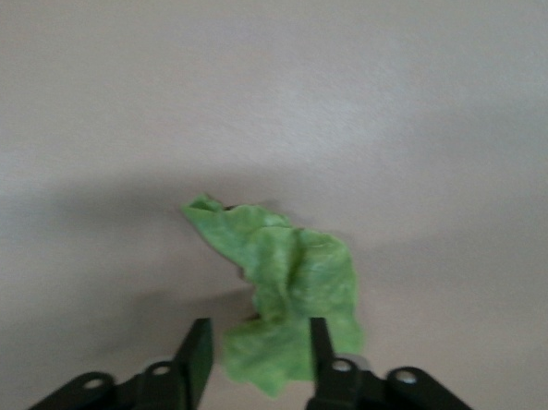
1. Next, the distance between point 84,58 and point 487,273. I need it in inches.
Around 10.1 in.
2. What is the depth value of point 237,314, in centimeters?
Around 20.6 cm.
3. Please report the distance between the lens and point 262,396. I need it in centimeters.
Around 20.9 cm.
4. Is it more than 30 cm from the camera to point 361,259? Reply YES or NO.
NO.
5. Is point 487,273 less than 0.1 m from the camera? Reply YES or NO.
NO.
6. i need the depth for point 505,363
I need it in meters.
Around 0.220 m.
